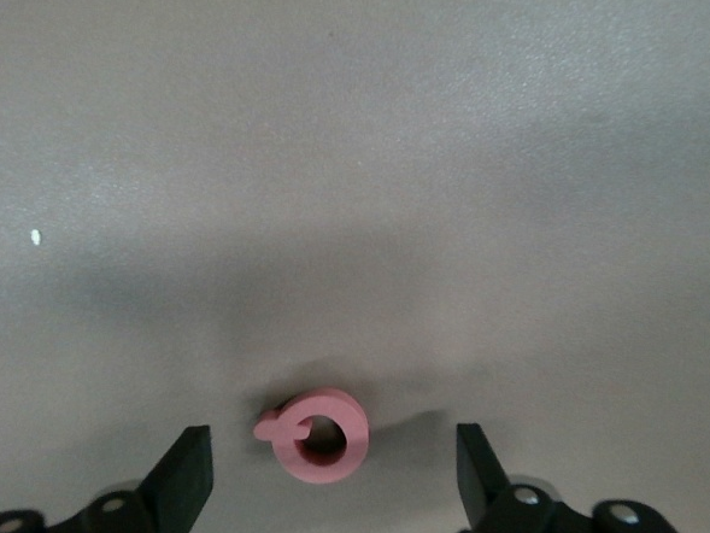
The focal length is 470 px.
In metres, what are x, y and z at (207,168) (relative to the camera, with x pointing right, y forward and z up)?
(-0.047, 0.151, 0.032)

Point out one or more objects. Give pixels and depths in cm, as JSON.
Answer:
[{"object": "pink letter", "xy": [314, 437], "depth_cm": 16.6}]

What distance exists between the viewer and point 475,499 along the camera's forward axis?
123mm

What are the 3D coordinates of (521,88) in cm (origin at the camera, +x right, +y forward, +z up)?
(5.2, 14.4, 5.6)

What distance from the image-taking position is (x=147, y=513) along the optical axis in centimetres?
10.8

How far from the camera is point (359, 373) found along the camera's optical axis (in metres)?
0.16

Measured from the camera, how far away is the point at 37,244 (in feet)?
0.52

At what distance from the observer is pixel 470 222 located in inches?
5.96

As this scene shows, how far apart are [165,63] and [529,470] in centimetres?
18.5

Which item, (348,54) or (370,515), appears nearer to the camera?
(348,54)

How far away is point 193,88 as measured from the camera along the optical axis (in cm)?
14.7

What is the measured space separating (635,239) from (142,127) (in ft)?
0.54

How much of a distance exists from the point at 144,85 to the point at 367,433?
0.13m

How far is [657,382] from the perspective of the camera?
15.9cm

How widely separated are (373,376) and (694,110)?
13.5 centimetres

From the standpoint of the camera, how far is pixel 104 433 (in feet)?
0.55

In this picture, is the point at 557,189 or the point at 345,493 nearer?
the point at 557,189
